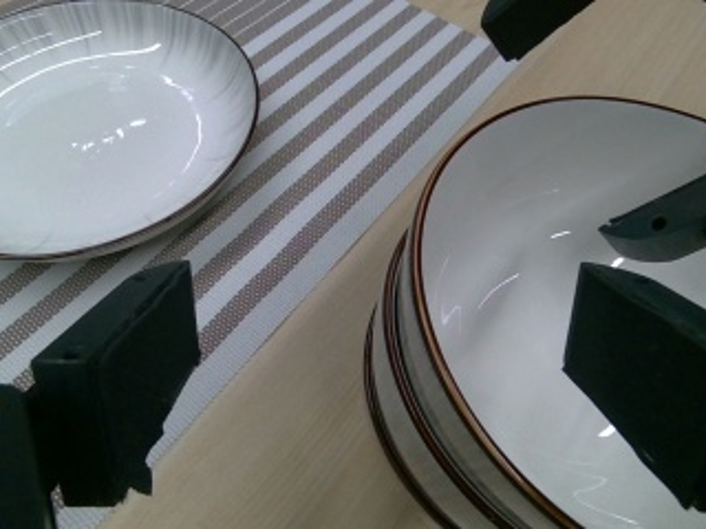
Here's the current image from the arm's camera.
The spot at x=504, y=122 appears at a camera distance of 125 mm.
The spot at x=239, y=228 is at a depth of 245 mm.
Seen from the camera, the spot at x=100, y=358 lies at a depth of 65 mm.
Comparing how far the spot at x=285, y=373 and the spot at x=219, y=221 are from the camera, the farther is the spot at x=219, y=221.
